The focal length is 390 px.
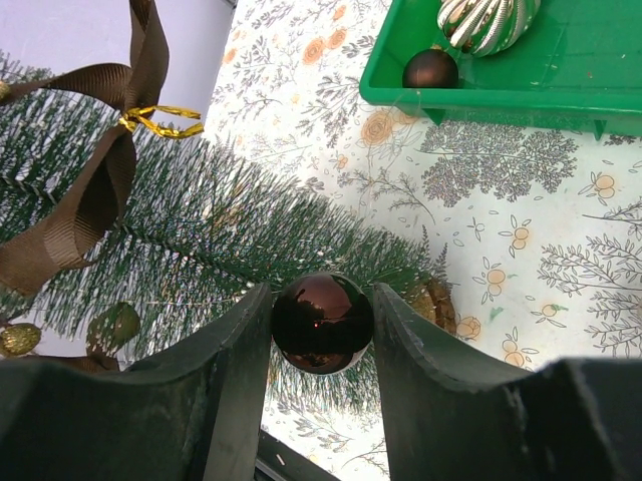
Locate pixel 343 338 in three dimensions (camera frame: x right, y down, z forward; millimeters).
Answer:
(6, 29, 123)

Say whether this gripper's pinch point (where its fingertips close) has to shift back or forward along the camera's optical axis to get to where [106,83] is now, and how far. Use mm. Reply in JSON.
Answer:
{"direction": "back", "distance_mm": 19}

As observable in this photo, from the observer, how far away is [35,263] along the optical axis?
0.411 feet

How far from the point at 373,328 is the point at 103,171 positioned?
0.097 metres

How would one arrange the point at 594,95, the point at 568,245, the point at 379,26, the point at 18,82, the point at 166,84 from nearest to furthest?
1. the point at 18,82
2. the point at 594,95
3. the point at 568,245
4. the point at 379,26
5. the point at 166,84

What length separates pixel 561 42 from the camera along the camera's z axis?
299 millimetres

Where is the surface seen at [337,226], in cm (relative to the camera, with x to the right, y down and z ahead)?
(0.7, -0.9, 20.9)

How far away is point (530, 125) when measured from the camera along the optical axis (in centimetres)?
29.8

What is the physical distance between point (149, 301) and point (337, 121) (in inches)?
12.79

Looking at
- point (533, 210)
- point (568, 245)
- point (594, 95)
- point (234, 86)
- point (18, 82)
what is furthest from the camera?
point (234, 86)

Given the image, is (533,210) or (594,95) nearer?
(594,95)

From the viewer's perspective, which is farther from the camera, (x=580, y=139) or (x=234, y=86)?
(x=234, y=86)

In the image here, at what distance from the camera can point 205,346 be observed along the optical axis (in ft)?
0.270

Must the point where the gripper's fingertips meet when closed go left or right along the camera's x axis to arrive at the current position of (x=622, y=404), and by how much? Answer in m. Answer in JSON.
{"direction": "right", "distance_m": 0.025}

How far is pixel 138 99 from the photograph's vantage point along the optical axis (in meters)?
0.135

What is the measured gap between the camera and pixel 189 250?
0.619 ft

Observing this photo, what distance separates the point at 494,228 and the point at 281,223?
0.185 m

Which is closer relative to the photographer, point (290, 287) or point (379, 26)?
point (290, 287)

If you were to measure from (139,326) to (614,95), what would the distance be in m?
0.280

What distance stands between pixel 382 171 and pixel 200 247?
0.243m

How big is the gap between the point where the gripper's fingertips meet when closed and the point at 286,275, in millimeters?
57

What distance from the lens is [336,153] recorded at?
0.439 metres

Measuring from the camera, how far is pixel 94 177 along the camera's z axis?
121 mm

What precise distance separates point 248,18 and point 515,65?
0.498 m

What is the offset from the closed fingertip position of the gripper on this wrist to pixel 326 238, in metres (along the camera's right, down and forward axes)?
(0.003, -0.022, 0.059)

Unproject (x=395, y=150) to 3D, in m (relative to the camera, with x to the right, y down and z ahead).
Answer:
(0.069, -0.092, 0.384)

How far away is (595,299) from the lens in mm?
250
